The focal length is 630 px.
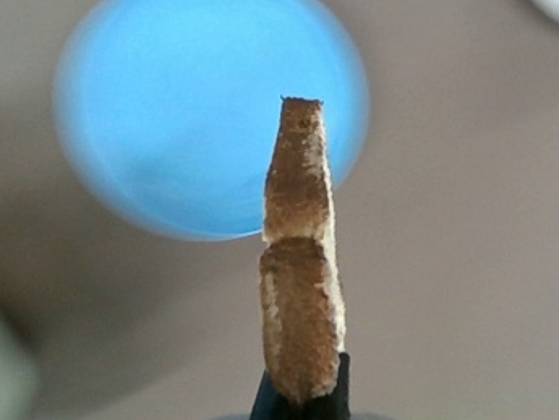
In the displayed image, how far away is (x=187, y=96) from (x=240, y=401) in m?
0.29

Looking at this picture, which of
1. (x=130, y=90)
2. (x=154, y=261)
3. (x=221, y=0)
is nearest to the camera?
(x=221, y=0)

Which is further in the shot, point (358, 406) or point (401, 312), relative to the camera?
point (358, 406)

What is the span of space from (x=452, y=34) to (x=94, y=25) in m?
0.26

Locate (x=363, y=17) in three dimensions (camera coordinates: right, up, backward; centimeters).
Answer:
(6.1, 13.9, -44.0)

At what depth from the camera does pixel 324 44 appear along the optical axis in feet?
1.41

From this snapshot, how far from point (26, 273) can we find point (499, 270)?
0.39m

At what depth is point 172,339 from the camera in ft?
1.82

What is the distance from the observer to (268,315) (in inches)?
5.75

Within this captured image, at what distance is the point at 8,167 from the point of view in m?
0.48

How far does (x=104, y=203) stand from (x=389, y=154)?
8.75 inches

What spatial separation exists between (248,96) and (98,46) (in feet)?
0.35

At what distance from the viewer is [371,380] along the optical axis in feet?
1.92

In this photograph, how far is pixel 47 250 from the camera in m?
0.51

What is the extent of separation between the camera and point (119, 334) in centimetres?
54.9

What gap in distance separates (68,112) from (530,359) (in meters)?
0.46

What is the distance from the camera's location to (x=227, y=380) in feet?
1.89

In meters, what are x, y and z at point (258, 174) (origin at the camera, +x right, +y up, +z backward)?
(-0.015, 0.028, -0.481)

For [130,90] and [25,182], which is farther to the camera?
[25,182]

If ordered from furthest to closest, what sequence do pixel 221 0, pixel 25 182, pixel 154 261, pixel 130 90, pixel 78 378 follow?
pixel 78 378 > pixel 154 261 > pixel 25 182 > pixel 130 90 > pixel 221 0

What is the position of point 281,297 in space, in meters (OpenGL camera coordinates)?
(0.001, -0.019, -0.145)

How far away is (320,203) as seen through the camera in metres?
0.17

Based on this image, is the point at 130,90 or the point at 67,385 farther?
the point at 67,385
